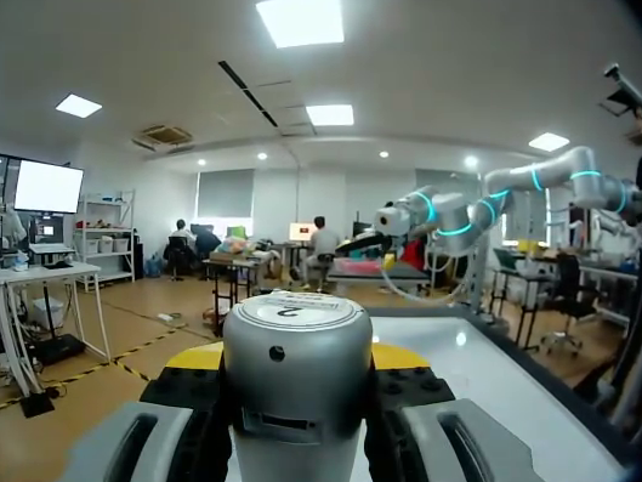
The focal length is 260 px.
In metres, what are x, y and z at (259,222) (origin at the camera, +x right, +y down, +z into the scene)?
(-1.251, -0.367, 5.097)

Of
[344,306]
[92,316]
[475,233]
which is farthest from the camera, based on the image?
[92,316]

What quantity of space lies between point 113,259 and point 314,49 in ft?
15.292

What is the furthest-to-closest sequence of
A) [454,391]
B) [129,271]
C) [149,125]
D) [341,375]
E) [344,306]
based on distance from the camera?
[129,271] > [149,125] > [454,391] > [344,306] > [341,375]

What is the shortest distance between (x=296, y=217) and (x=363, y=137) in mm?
2042

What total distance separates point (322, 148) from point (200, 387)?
4.587 meters

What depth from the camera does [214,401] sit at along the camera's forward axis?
2.40 inches

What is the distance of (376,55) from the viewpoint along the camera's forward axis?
188.9 cm

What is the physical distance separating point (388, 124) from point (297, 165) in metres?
2.166

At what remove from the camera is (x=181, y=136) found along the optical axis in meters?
3.589

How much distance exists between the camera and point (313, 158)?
483.1 centimetres

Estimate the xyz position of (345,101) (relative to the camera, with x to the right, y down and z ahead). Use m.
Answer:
(0.328, -1.733, 2.860)

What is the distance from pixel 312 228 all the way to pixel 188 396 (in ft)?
16.256

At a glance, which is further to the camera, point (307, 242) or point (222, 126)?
point (307, 242)

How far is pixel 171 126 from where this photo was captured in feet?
10.369

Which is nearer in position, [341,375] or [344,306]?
[341,375]

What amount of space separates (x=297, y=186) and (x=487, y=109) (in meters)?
3.710

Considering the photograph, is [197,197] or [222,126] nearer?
[222,126]

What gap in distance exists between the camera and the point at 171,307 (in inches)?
110.77

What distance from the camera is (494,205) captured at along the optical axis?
0.605 meters

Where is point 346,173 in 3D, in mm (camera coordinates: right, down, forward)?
(516, -1342, 4960)

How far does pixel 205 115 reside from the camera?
301.3 cm

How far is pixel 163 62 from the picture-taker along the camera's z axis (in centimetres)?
164.4
